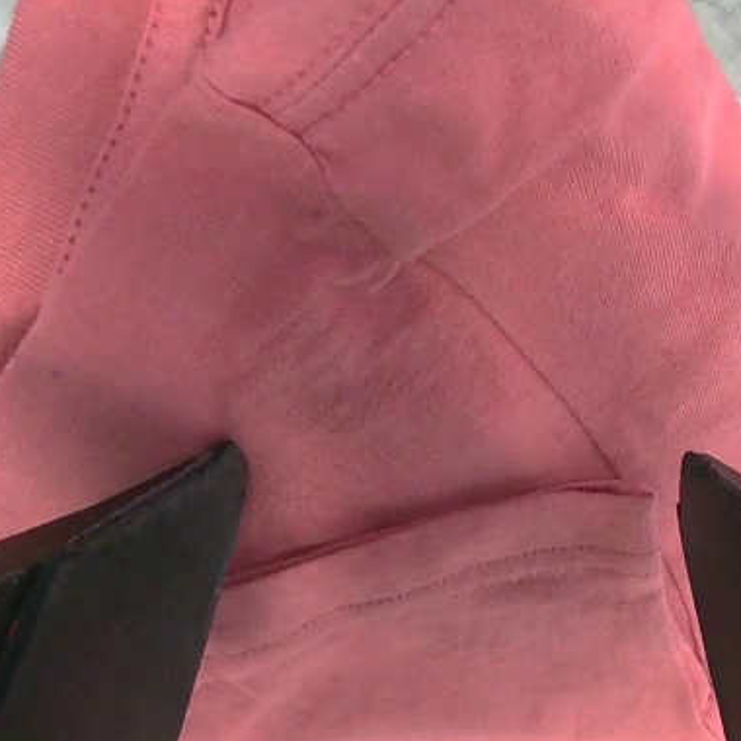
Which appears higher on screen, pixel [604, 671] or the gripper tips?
In the camera image, the gripper tips appear higher than pixel [604, 671].
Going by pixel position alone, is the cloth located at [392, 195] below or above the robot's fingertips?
The cloth located at [392, 195] appears above the robot's fingertips in the picture.
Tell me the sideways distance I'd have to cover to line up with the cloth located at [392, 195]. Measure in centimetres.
1.1 centimetres left.
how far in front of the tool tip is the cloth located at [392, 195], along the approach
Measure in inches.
Close to 1.2 inches.
